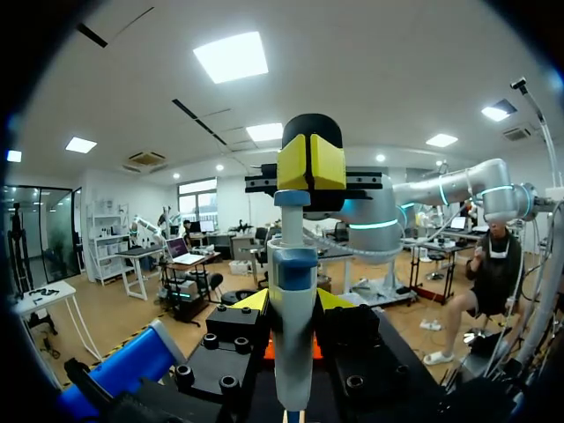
Camera distance of the point at [359, 116]? Answer in a sentence.
Answer:
From where the picture was taken, the point at [359, 116] is about 2.50 m away.
Give an estimate of the distance between the point at [331, 234] and the point at [218, 265]. Answer in a sentence.
Answer:
The distance of the point at [331, 234] from the point at [218, 265] is about 3.04 m.
From the camera's point of view, which is nearer: the point at [387, 157] or the point at [146, 234]? Answer in a sentence.
Answer:
Comparing how far the point at [387, 157] and the point at [146, 234] are from the camera, the nearer is the point at [146, 234].
Measure how far the point at [359, 116] and the point at [164, 283] are from each other. Answer in a sentence.
Answer:
Between the point at [359, 116] and the point at [164, 283], the distance is 4.04 m.
Does the point at [331, 234] lie beyond 10 m of the camera? Return a boolean.
Answer:
False
Is the point at [164, 283] farther from the camera than the point at [218, 265], or is it the other way around? Answer in a sentence.
Answer:
Of the pair the point at [164, 283] and the point at [218, 265], the one farther out is the point at [218, 265].
How far is the point at [434, 134] from me, looking through this camera? Answer in a sentence.
Answer:
The point at [434, 134] has a depth from the camera of 2.63 m.
